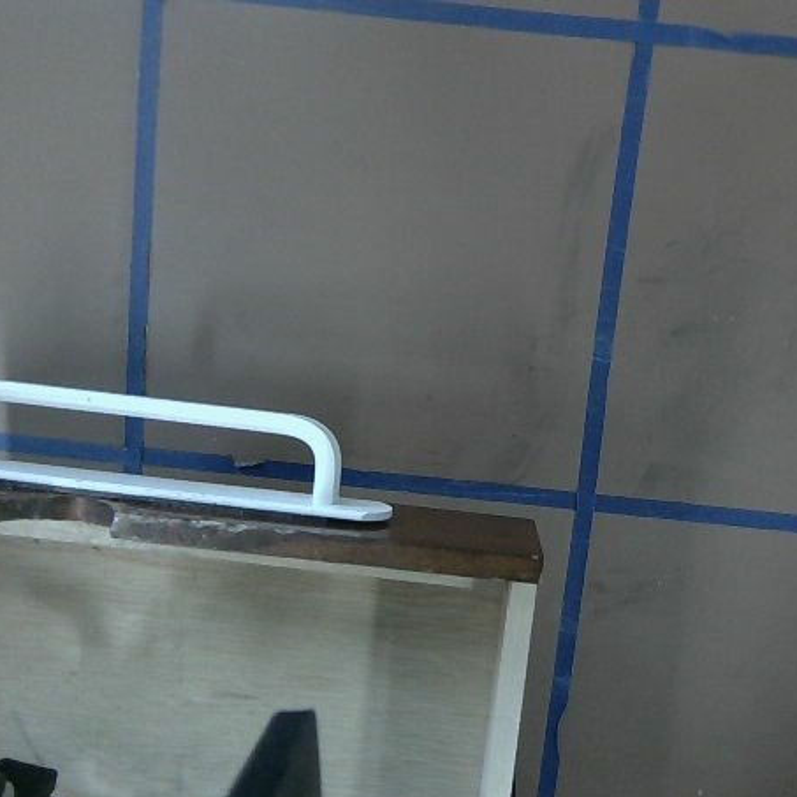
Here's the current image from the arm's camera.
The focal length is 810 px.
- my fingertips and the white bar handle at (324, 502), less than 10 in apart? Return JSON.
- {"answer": true}
